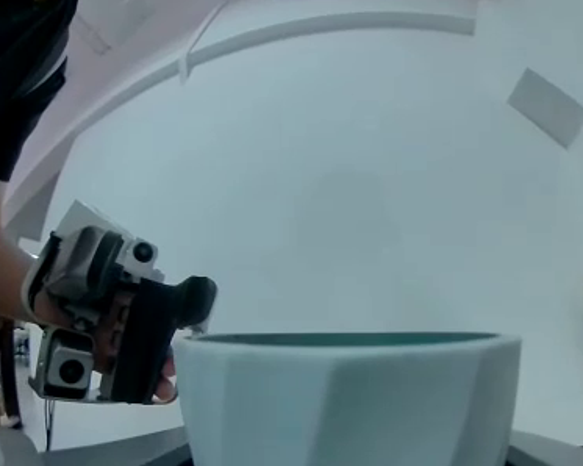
Q: For the log: distance between the spot at pixel (482, 268) and the cup near (354, 457)?
A: Looks like 53 cm.
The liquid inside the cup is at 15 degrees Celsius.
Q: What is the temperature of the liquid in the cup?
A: 15 degrees Celsius
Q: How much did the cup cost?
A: Can't tell from the photo.
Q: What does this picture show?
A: A pale cup is close to the camera in front of a plain light wall, with a hand on the left holding a black device that has small cameras strapped around it.
